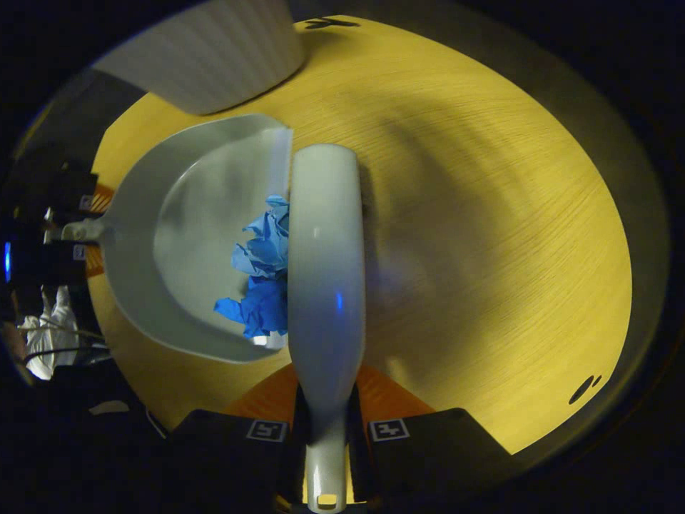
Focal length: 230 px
What's the distance from my viewpoint to the dustpan at (187, 236), in inches? Roughly is fine. Leave out the unit.
Answer:
6
Depth of the paper balls at (260, 275) from the viewer, in inches? Roughly is fine. Leave out the unit.
Answer:
4
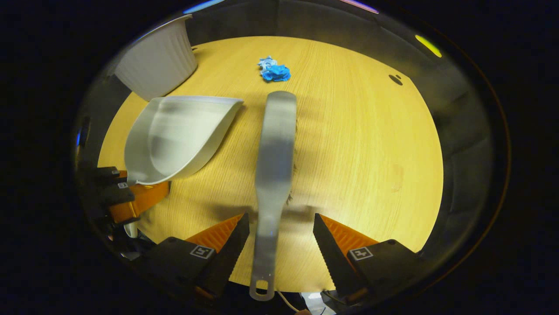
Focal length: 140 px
What's the distance from my viewpoint to pixel (174, 233), in inches? Roughly is fine. Leave out the unit.
Answer:
6
Depth of the blue trash at (274, 70) from the viewer, in inches? Roughly is fine. Leave out the unit.
Answer:
7
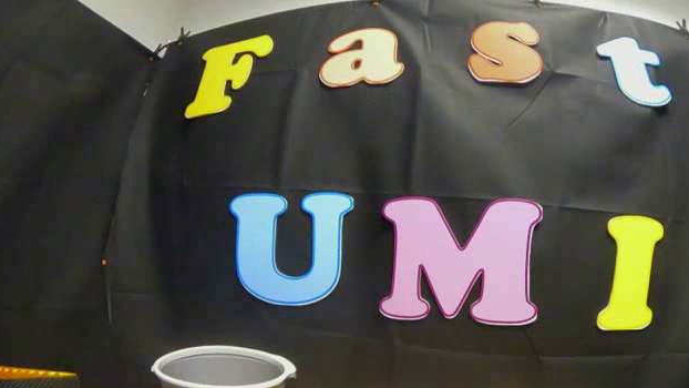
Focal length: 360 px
What's the distance from my viewpoint to pixel (603, 252), in inches? Roughly is fine. Leave out the unit.
Answer:
24
Depth of pixel (436, 72) from the viewer, in inches? Roughly is fine. Leave out the unit.
Answer:
34
